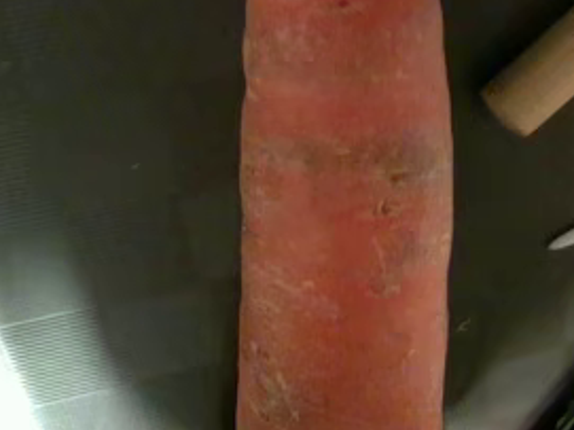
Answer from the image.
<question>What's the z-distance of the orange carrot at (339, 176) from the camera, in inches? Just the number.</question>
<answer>2.7</answer>
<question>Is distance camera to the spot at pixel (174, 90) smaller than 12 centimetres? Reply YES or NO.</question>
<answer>YES</answer>
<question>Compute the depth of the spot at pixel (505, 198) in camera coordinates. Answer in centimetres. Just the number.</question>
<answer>8.9</answer>
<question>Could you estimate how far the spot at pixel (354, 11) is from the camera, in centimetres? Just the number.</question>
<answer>6.7</answer>
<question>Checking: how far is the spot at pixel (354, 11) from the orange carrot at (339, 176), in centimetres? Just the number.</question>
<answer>1.6</answer>
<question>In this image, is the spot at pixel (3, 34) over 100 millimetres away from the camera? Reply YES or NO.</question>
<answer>NO</answer>
